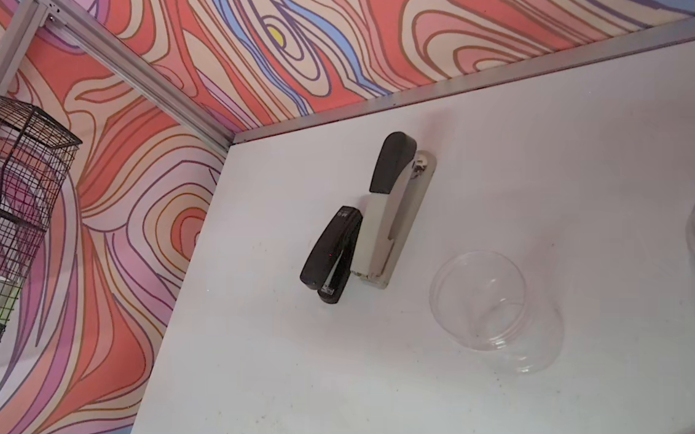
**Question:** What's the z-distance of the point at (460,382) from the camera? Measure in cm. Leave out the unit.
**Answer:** 38.7

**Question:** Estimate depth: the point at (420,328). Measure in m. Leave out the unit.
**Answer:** 0.428

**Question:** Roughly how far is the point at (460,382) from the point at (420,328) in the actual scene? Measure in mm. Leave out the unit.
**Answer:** 60

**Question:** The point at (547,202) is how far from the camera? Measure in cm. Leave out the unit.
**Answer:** 42.3

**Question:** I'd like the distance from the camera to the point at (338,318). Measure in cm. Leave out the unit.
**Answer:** 48.1

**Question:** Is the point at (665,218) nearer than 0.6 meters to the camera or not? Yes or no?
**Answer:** Yes.

